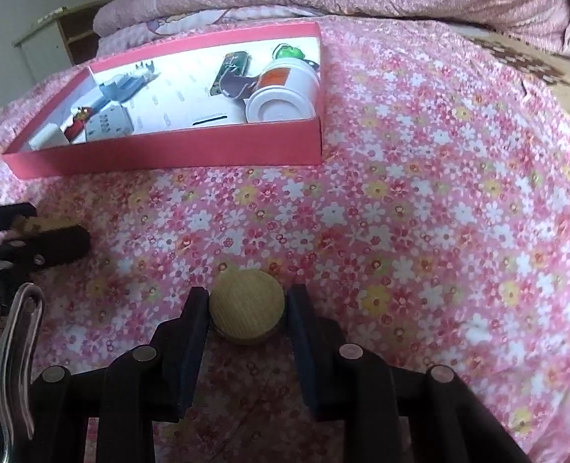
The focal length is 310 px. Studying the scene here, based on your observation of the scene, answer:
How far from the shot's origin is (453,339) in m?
0.106

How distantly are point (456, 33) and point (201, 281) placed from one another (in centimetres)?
50.5

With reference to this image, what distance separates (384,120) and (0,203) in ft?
1.107

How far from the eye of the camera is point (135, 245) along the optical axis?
154mm

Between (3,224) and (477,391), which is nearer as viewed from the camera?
(477,391)

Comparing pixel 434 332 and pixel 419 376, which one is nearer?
pixel 419 376

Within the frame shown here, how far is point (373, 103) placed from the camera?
20.2cm

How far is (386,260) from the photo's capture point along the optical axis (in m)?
0.131

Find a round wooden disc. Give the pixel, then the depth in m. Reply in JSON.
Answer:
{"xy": [247, 313], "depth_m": 0.115}

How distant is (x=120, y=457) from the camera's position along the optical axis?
4.2 centimetres

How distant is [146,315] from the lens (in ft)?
0.424

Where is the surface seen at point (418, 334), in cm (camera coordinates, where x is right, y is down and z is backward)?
(5.4, 4.1, -11.0)

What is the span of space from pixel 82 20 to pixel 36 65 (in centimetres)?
34.9

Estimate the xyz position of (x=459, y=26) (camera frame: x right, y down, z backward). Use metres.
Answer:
(0.426, -0.462, -0.514)

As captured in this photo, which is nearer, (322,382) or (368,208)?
(322,382)

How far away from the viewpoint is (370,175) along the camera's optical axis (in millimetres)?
162

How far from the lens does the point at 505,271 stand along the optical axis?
119 mm

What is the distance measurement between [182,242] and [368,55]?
0.775 feet
